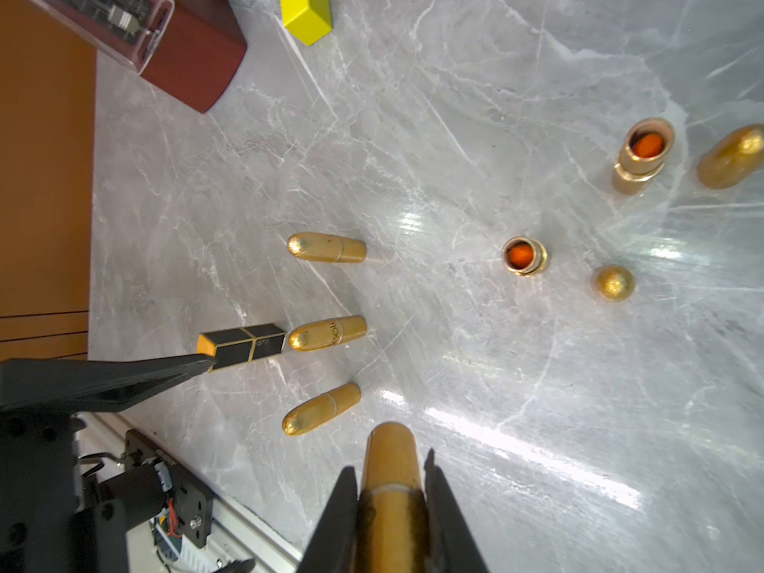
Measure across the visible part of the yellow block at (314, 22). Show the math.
Actual size ≈ 4.0 cm
Endpoints: (283, 22), (332, 22)
Apparent size = 332 - 283 = 49 px
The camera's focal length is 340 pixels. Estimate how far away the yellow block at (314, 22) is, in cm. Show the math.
Distance = focal length × actual size / apparent size = 340 × 4.0 / 49 = 27.8 cm
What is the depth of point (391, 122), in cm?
26.1
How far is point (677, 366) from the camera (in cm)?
17.9
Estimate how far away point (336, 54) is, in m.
0.287
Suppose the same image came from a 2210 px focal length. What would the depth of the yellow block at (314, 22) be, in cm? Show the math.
Distance = focal length × actual size / apparent size = 2210 × 4.0 / 49 = 180.4 cm
